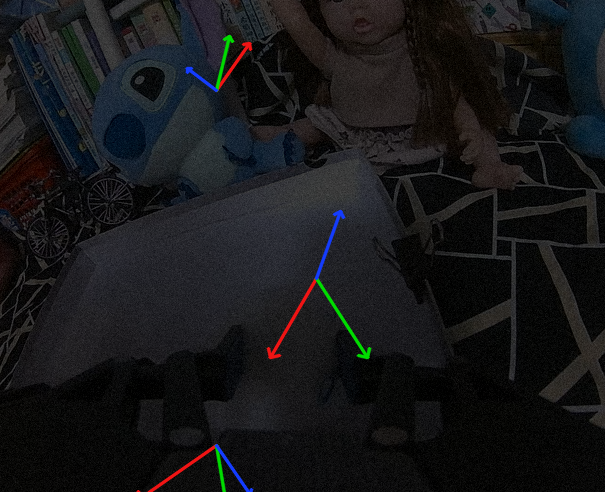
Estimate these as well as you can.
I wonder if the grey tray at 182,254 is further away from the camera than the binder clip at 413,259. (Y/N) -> Y
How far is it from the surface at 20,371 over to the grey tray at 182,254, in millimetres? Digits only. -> 176
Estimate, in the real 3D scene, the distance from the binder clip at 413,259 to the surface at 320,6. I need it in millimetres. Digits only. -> 207
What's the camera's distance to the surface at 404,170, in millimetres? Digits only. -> 291
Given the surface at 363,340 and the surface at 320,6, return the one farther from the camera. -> surface at 320,6
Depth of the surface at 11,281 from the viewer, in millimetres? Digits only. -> 392
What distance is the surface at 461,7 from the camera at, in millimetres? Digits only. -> 205
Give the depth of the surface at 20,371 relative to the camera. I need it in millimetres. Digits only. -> 197
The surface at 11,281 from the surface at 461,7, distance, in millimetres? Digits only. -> 644
